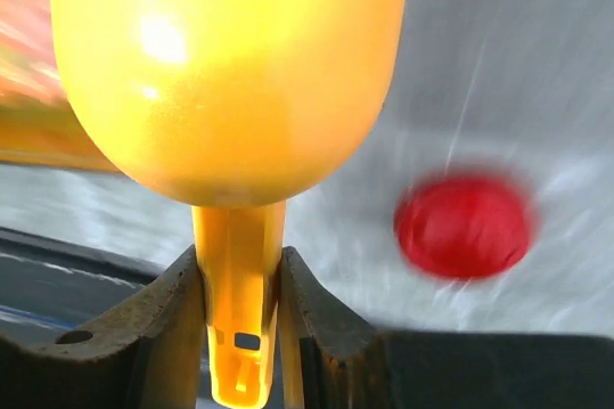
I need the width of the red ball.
Around 6.4cm, I'd say.
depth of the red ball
That's 22.3cm.
